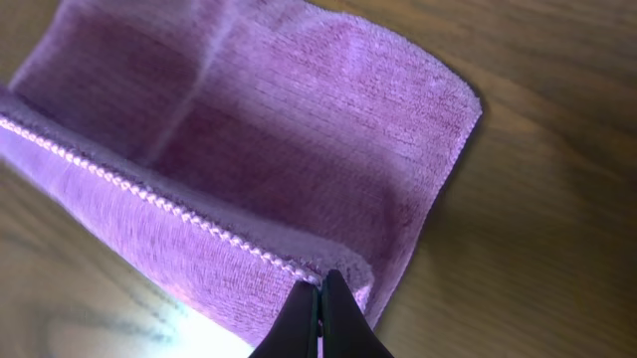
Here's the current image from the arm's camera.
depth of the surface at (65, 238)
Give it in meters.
~0.207 m.
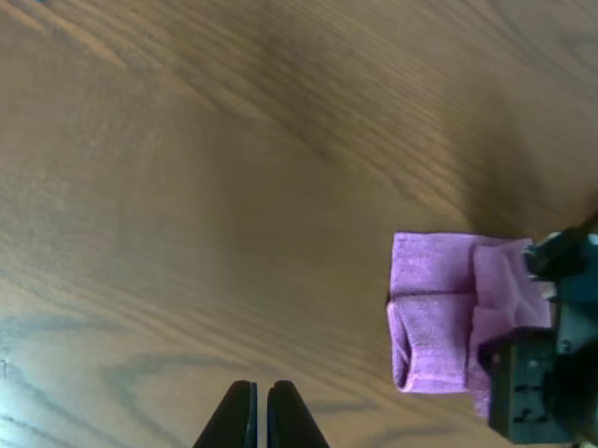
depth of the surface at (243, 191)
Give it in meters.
~0.381 m.
